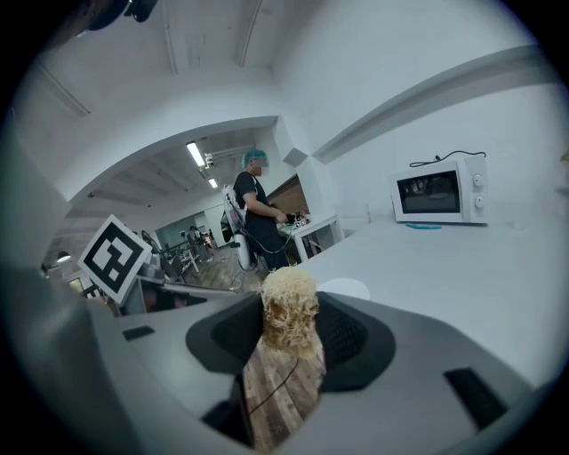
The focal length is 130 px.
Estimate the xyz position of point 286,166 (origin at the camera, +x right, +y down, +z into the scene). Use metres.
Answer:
(-0.045, -1.036, 2.201)

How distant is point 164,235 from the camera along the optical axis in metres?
4.091

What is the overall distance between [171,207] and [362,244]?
246.01 inches

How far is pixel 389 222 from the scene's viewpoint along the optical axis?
0.640 meters

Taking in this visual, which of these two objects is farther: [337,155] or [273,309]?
[337,155]

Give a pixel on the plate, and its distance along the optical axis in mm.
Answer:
(346, 288), 321 mm

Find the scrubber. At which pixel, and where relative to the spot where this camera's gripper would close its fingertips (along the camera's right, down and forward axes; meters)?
(289, 311), offset (0.007, 0.014, -0.012)

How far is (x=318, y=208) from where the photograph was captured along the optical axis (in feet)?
5.571

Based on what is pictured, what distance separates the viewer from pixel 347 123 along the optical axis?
90.3 centimetres

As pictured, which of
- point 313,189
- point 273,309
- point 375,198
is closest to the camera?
point 273,309

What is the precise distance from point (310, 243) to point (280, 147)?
60.06 inches

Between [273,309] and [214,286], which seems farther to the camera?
[214,286]

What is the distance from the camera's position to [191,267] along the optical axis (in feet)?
12.691

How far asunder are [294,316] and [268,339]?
1.37 inches

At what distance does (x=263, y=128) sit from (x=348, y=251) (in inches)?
117.85

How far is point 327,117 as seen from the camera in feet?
3.417

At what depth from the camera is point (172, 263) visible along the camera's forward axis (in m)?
2.058

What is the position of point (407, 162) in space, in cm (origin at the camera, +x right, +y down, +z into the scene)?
(84.7, -46.2, 72.1)

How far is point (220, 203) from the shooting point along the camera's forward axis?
4.862 meters
